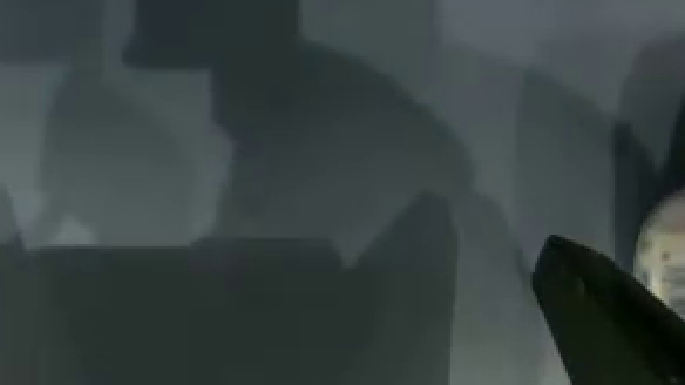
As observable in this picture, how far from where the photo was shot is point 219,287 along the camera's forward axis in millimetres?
153

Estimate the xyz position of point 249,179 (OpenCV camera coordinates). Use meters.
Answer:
(-0.019, -0.002, 0.158)

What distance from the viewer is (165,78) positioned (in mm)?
157

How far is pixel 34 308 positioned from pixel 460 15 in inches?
4.17

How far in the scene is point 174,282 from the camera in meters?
0.151

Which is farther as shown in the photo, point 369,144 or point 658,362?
point 369,144

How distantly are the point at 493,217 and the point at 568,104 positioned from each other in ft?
0.093

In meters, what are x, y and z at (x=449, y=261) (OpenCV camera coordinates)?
(0.021, 0.015, 0.165)

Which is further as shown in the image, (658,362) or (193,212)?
(193,212)

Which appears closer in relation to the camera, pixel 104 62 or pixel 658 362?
pixel 658 362

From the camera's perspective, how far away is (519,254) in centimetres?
16.8

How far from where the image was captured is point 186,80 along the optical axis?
0.519 ft

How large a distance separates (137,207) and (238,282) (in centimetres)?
2.5

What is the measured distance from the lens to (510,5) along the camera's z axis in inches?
6.94

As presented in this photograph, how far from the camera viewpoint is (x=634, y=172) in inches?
6.96

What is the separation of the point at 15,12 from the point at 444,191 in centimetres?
9.4

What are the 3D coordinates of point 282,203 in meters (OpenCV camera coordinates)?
(-0.012, 0.002, 0.159)

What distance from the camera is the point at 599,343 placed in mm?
117

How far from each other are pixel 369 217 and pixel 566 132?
0.147 feet

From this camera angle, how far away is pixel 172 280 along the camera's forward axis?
15.1cm

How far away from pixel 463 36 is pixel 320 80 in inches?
1.23
